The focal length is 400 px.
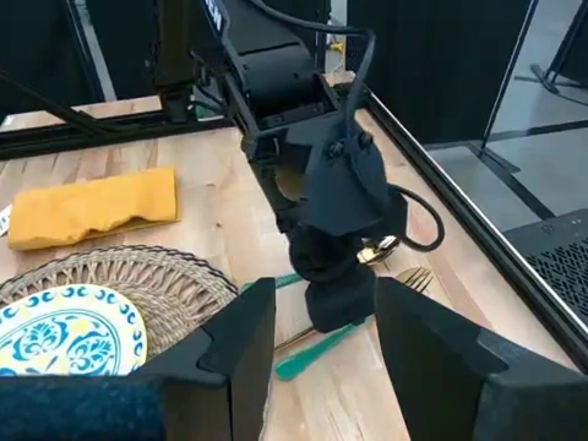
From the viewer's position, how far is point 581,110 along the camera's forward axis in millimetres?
2338

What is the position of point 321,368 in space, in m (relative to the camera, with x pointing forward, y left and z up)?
(0.394, -0.027, -0.147)

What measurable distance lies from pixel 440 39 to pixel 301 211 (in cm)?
166.2

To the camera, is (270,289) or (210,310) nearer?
(270,289)

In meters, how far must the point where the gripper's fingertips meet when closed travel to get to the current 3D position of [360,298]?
0.211

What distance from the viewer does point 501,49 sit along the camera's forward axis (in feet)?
5.635

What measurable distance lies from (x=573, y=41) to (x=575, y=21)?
0.375ft

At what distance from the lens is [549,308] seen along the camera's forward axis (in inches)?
16.80

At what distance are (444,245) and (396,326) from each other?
463mm

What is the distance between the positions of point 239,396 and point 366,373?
1.180 ft

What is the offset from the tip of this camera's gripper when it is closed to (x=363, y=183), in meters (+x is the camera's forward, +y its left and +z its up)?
(0.158, -0.037, 0.045)

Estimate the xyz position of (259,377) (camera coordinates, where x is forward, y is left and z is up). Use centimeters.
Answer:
(7.7, 0.7, -3.1)

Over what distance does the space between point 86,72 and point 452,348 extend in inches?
62.10

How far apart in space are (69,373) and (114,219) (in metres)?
0.221

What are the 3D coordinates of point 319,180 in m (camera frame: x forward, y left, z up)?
(0.261, -0.016, 0.026)

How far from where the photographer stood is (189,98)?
2.360ft

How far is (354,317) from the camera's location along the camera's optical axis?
1.034 ft

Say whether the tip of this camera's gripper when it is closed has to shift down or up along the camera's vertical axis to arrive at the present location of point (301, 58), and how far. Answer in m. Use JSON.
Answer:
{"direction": "up", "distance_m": 0.146}

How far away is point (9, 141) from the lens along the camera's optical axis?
0.711m

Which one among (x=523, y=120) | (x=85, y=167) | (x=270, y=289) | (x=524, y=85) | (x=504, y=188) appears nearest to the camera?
(x=270, y=289)

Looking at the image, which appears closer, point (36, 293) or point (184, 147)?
point (36, 293)

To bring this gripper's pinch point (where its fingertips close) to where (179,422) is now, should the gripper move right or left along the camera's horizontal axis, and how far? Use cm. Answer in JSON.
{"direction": "left", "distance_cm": 2.0}

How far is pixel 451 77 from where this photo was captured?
1756 mm

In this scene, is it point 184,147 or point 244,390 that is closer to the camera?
point 244,390

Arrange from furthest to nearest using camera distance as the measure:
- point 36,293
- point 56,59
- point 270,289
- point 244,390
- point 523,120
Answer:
point 523,120
point 56,59
point 36,293
point 270,289
point 244,390

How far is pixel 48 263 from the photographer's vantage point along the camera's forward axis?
1.618 feet

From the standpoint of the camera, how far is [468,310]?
0.441 m
